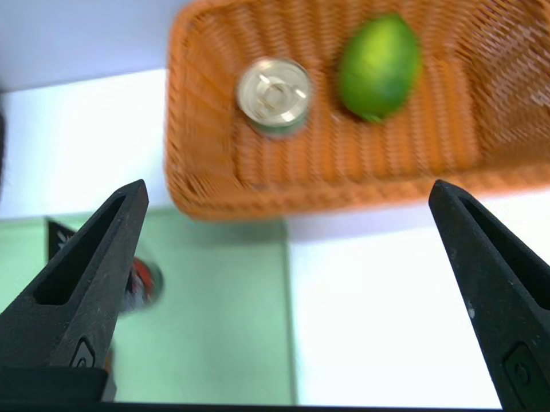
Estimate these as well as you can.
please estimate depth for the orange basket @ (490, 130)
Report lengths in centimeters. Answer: 31.4 cm
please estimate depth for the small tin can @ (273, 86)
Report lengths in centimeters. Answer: 32.9 cm
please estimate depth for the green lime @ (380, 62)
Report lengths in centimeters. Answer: 29.0 cm
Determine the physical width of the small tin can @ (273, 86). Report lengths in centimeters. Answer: 6.6 cm
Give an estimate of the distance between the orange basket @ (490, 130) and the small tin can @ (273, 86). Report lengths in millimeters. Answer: 189 mm
